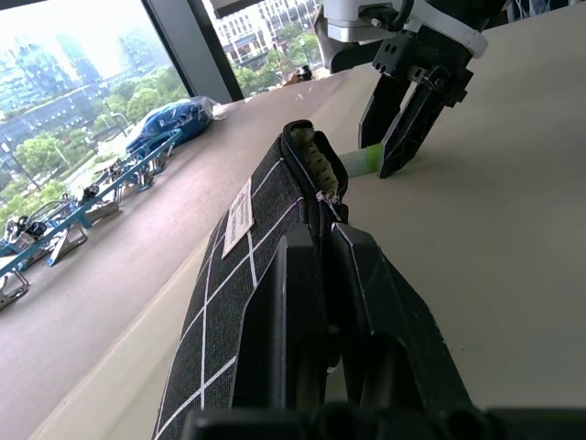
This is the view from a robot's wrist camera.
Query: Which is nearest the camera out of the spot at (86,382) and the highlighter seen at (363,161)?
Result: The spot at (86,382).
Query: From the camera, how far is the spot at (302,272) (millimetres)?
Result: 71 mm.
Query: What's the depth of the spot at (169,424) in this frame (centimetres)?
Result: 12.7 cm.
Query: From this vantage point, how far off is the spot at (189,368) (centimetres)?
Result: 14.2 cm.
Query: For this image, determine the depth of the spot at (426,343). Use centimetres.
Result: 6.3 cm.
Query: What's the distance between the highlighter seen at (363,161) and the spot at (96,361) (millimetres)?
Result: 245 mm.
